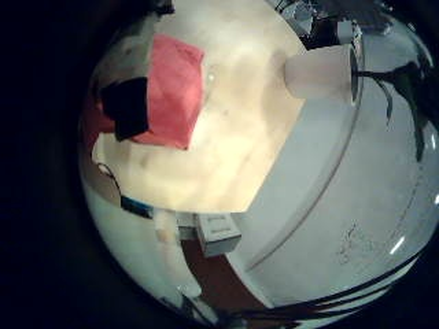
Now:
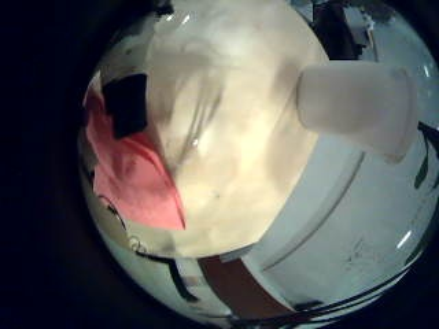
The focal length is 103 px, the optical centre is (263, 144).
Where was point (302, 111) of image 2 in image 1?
[286, 77]
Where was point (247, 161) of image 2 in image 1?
[250, 94]
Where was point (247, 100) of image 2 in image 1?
[256, 62]
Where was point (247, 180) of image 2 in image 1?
[248, 110]
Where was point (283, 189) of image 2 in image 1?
[273, 140]
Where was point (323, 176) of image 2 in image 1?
[311, 161]
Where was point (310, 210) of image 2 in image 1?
[299, 196]
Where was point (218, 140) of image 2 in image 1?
[238, 75]
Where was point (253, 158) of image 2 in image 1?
[254, 94]
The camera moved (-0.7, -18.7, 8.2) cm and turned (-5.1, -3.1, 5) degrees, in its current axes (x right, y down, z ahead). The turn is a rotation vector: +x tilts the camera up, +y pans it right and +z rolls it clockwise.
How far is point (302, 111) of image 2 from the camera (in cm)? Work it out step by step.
Same point in image 1: (286, 77)
Lens distortion: too large to triangulate
Depth by eye ≈ 18.8 cm
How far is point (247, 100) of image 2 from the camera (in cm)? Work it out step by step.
Same point in image 1: (256, 62)
Lens distortion: too large to triangulate
Depth by eye ≈ 13.6 cm
